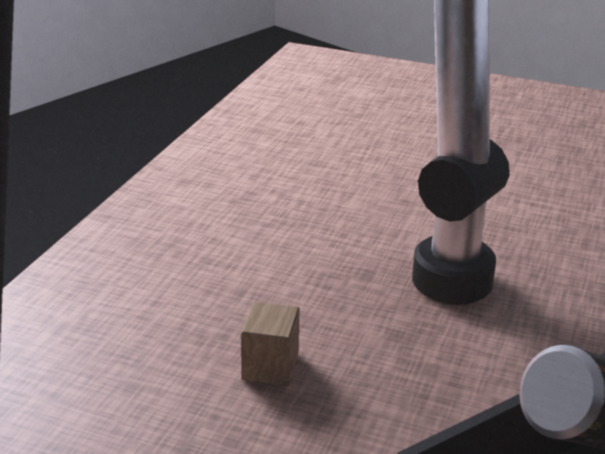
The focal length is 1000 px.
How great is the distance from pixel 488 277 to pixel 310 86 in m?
0.510

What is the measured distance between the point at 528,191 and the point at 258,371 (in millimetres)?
427

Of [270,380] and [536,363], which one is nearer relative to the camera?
[536,363]

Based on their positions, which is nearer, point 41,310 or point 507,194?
point 41,310

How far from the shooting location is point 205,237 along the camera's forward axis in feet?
3.197

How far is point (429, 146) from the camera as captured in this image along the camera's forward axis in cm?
116.0

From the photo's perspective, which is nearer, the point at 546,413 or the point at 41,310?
the point at 546,413

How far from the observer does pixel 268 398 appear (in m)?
0.771

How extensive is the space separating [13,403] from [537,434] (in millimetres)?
389

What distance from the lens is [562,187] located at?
42.50 inches

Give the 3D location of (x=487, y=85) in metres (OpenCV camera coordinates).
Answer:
(0.150, -0.114, 0.809)

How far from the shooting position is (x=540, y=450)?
2.297 ft

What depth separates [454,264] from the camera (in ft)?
2.876

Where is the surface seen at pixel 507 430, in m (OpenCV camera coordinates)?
(0.136, 0.135, 0.663)

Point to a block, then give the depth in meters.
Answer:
(270,343), 0.764 meters

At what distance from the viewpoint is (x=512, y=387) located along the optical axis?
0.788 m

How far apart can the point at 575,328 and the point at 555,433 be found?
1.039 ft

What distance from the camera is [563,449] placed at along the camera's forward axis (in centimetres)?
71.8
